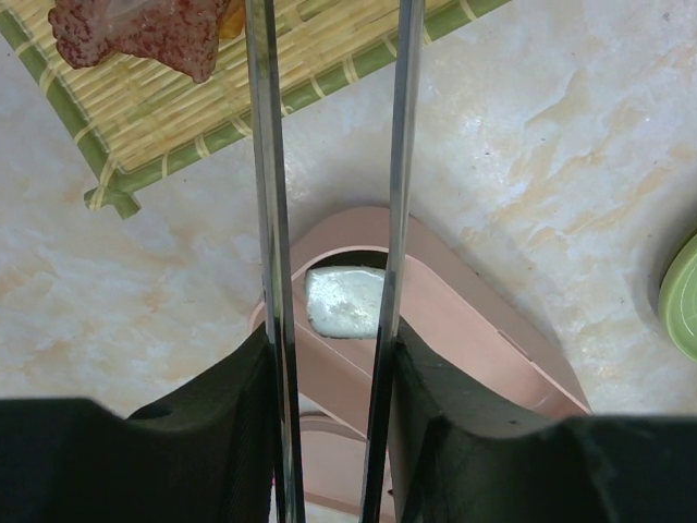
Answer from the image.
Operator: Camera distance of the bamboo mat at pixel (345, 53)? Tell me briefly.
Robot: From where the picture was taken, the bamboo mat at pixel (345, 53) is about 18cm away.
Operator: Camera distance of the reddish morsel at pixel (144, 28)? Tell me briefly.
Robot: From where the picture was taken, the reddish morsel at pixel (144, 28) is about 16cm away.
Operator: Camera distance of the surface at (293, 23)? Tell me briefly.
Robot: From where the picture was taken, the surface at (293, 23) is about 18cm away.
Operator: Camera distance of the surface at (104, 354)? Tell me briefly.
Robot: From where the picture was taken, the surface at (104, 354) is about 30cm away.
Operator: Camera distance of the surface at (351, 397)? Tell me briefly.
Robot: From where the picture was taken, the surface at (351, 397) is about 27cm away.
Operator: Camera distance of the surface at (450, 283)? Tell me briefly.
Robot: From where the picture was taken, the surface at (450, 283) is about 21cm away.
